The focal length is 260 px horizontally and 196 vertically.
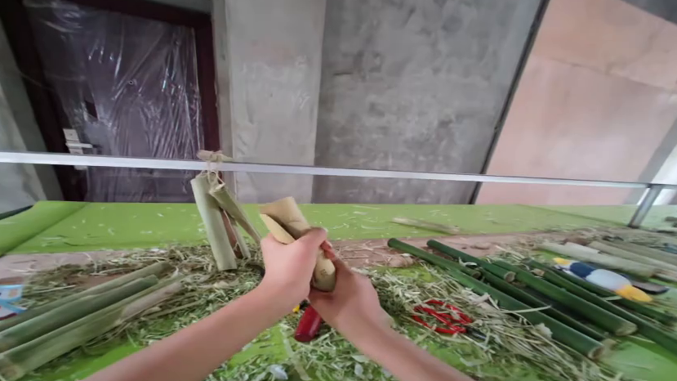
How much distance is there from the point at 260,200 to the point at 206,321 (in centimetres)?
165.7

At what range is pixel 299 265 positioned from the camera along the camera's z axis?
228 mm

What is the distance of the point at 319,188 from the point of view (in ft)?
7.99

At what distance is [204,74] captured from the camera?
1.78 metres

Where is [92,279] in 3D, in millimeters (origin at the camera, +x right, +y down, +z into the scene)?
(-456, 216, 428)

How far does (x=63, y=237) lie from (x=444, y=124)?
298.7 centimetres

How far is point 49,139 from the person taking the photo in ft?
5.24

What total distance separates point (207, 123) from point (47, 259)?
5.268ft

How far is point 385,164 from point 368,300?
96.07 inches

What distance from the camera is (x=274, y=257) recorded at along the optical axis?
239 mm

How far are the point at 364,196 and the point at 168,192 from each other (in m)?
1.68

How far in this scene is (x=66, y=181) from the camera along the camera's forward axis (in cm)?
166.1

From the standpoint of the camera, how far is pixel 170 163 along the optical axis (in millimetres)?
544

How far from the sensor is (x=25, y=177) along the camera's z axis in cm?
145.5

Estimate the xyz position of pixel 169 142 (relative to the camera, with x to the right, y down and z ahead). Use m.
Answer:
(-1.172, -0.422, 1.862)

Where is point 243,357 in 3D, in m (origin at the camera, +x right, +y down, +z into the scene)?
(-0.114, 0.263, 0.262)

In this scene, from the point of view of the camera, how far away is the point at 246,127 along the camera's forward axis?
1598mm
